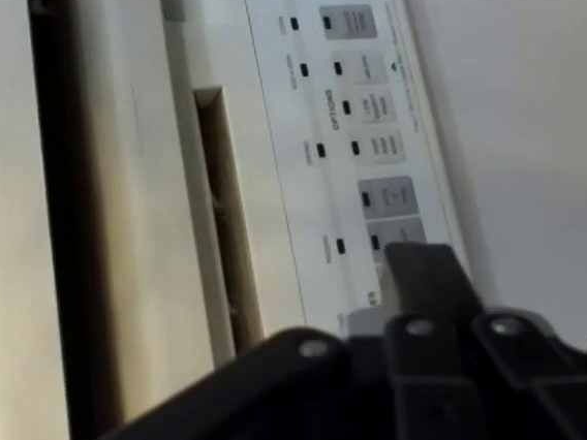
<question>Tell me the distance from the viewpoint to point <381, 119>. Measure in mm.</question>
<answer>323 mm.</answer>
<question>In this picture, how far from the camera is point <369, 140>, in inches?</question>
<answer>13 in.</answer>
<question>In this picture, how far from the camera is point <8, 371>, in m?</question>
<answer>0.22 m.</answer>
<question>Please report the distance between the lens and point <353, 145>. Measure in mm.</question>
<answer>315 mm.</answer>
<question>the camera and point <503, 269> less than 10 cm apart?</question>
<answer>No.</answer>
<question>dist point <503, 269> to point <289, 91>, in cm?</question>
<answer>12 cm.</answer>
